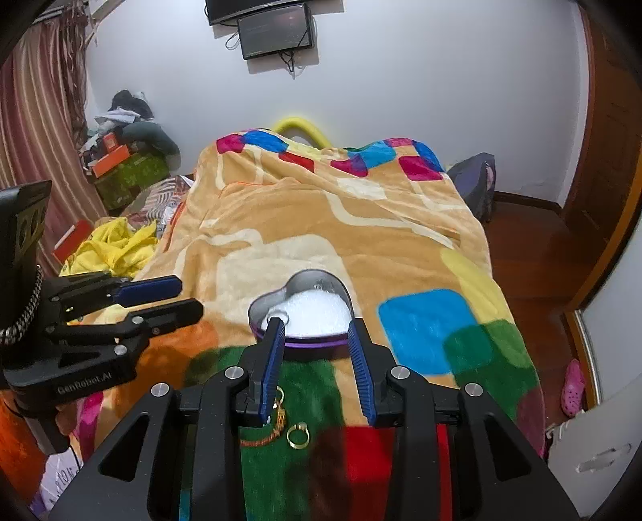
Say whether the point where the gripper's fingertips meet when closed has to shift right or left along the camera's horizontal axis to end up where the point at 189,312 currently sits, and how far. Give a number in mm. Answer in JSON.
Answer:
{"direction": "left", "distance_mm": 82}

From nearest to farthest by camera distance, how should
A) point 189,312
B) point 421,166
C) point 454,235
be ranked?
point 189,312, point 454,235, point 421,166

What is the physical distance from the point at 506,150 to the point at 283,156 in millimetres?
1497

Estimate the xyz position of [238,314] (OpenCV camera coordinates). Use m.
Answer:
(-0.083, 0.056, 0.267)

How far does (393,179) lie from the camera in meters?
0.63

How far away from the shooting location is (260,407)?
0.07 metres

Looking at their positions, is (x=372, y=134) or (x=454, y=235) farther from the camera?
(x=372, y=134)

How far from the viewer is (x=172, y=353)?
21.7cm

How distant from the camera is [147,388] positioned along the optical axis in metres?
0.18

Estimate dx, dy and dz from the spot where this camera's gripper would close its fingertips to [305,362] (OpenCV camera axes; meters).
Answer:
(-0.008, 0.051, 0.082)

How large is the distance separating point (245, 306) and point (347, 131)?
1.36 m

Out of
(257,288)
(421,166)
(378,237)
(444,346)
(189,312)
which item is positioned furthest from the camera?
(421,166)

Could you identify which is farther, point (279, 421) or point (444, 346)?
point (444, 346)

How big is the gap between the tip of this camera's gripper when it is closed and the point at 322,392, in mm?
91

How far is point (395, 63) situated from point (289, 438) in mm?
1535

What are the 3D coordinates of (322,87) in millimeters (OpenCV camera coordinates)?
(54, -997, 1137)

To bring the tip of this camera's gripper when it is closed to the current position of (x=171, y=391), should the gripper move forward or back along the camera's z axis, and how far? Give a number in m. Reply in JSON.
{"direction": "back", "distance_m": 0.066}

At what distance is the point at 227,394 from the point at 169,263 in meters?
0.35

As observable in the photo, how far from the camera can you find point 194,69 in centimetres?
107.5

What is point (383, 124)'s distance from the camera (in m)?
1.23

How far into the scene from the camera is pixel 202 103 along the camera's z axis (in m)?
1.25

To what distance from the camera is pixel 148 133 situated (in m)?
1.24

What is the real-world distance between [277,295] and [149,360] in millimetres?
156

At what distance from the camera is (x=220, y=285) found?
0.31 metres

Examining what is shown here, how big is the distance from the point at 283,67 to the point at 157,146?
101.8 cm

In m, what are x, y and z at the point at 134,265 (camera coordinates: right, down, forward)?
(-0.459, 0.001, 0.521)
